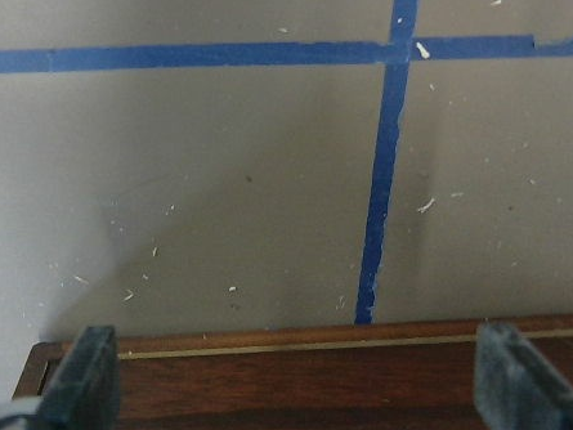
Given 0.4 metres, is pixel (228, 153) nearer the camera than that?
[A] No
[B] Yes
B
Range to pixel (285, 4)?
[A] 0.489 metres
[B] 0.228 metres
B
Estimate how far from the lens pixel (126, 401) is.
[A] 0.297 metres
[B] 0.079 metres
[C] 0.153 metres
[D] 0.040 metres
A
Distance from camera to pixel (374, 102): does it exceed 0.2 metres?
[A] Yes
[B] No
A
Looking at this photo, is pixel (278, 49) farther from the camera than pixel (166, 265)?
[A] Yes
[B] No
B
